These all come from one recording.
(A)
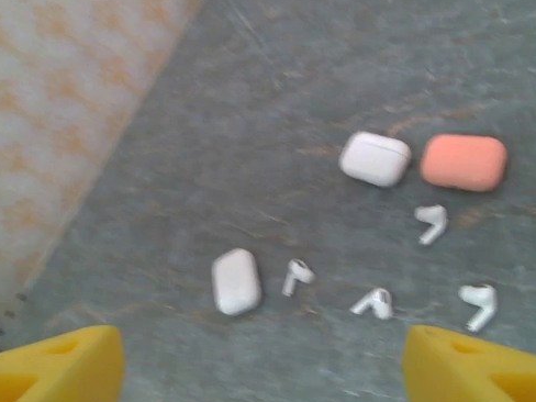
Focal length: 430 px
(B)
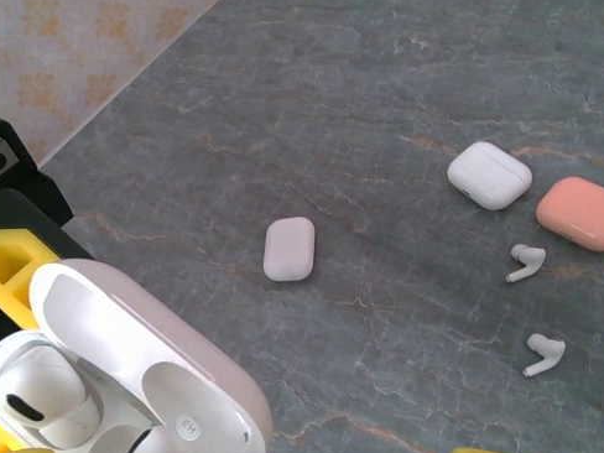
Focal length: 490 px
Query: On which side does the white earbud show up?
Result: left
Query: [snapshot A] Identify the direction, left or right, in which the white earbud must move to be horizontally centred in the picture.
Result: left
